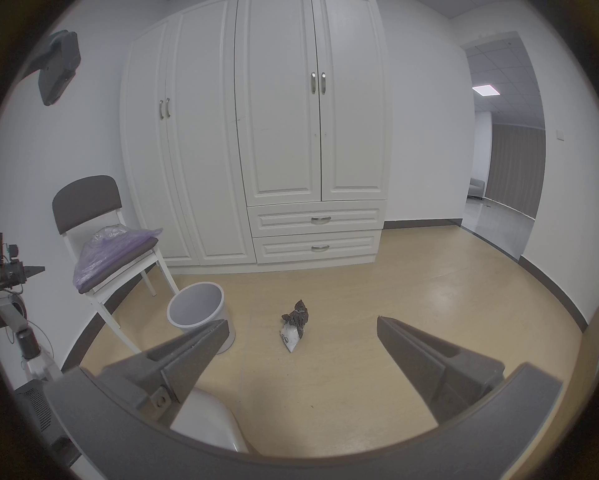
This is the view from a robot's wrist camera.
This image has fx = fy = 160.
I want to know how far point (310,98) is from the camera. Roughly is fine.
61 cm

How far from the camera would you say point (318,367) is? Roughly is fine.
51 cm

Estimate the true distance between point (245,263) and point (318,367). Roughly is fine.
73 cm

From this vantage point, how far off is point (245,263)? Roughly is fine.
101 cm

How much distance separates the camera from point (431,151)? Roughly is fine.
123 cm

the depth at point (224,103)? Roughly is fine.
58 cm

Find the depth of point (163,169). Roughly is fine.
69 cm

